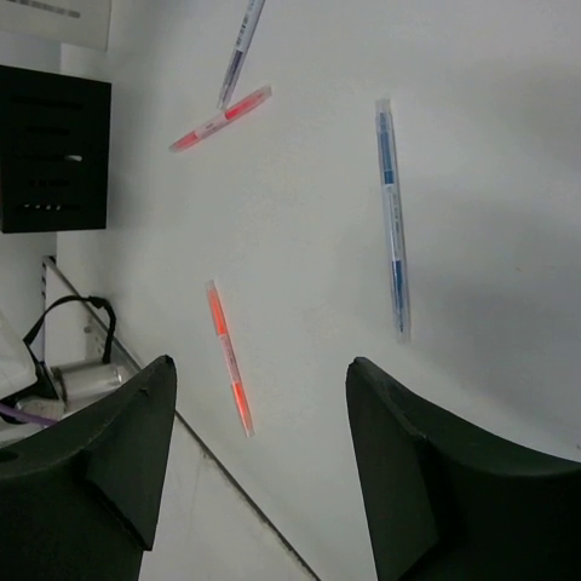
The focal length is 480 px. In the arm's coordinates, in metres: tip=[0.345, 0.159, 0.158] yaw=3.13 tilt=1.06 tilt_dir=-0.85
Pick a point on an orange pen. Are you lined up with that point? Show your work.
Orange pen: pixel (217, 311)
Where the gripper would land if it went straight down: (504, 305)
Error right in the picture ≈ -0.272 m
Error up in the picture ≈ -0.040 m
Picture right, in the arm's axes = (cos(yaw), sin(yaw)) = (cos(3.13), sin(3.13)) = (-1.000, 0.012)
Picture up, in the arm's axes = (-sin(yaw), cos(yaw)) = (-0.012, -1.000)
Move = error right × picture right + error up × picture up = -0.272 × (-1.000, 0.012) + (-0.040) × (-0.012, -1.000) = (0.272, 0.037) m
Target = tip + move = (0.345, 0.159) + (0.272, 0.037) = (0.617, 0.196) m
Length of the move = √(0.272² + 0.037²) = 0.275 m
Lined up (within 0.02 m)? 0.275 ≥ 0.02, so no
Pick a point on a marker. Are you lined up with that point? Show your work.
Marker: pixel (259, 96)
Where the gripper would land if it went straight down: (504, 305)
Error right in the picture ≈ -0.202 m
Error up in the picture ≈ 0.147 m
Picture right, in the arm's axes = (cos(yaw), sin(yaw)) = (cos(3.13), sin(3.13)) = (-1.000, 0.012)
Picture up, in the arm's axes = (-sin(yaw), cos(yaw)) = (-0.012, -1.000)
Move = error right × picture right + error up × picture up = -0.202 × (-1.000, 0.012) + 0.147 × (-0.012, -1.000) = (0.200, -0.149) m
Target = tip + move = (0.345, 0.159) + (0.200, -0.149) = (0.545, 0.010) m
Length of the move = √(0.200² + (-0.149)²) = 0.249 m
Lined up (within 0.02 m)? 0.249 ≥ 0.02, so no
